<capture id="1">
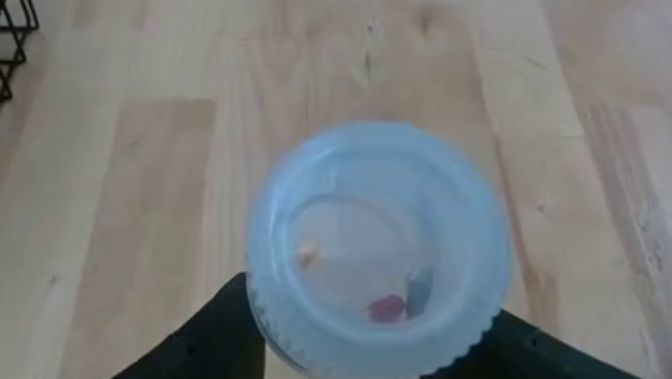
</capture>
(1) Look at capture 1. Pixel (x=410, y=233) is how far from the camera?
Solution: 2.9 in
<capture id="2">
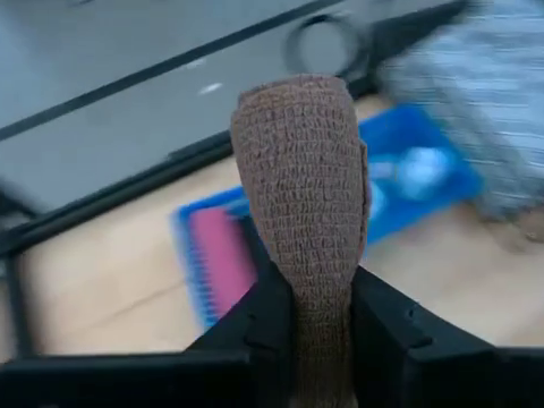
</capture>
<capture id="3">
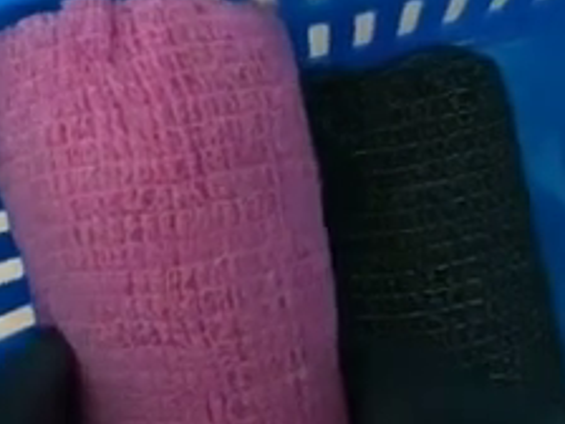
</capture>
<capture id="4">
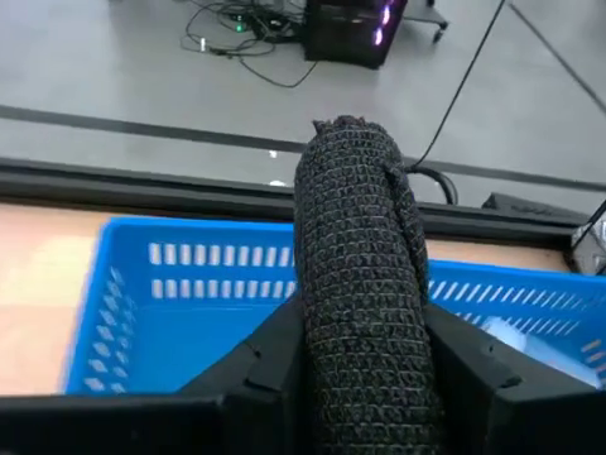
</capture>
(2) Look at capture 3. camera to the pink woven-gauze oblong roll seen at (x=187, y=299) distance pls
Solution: 3.5 in
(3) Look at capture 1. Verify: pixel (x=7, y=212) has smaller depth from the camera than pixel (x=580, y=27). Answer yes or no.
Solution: yes
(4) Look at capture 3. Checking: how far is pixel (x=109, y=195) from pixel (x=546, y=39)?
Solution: 3.5 in
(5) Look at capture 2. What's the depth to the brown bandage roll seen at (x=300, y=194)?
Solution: 3.3 in
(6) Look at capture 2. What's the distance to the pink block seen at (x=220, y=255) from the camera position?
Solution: 13.1 in
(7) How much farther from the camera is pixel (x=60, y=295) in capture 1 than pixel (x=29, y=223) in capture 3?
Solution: 4.1 in
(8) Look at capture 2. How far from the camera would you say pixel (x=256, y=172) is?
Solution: 3.4 in
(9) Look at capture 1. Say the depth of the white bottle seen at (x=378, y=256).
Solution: 2.9 in
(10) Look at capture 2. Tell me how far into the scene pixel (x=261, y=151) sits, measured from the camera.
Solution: 3.4 in
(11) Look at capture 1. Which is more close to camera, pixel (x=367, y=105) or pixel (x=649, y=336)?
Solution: pixel (x=649, y=336)
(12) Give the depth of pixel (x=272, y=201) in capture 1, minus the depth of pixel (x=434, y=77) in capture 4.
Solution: -78.8 in
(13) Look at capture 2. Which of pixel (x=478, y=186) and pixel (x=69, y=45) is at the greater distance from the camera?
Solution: pixel (x=69, y=45)
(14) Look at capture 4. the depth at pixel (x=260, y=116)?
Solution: 62.4 in
